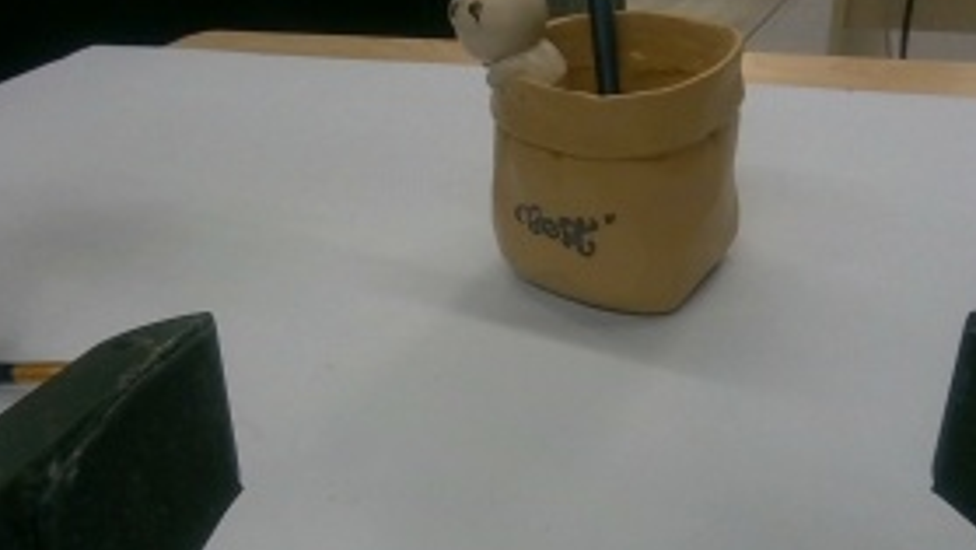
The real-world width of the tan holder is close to 8 cm.
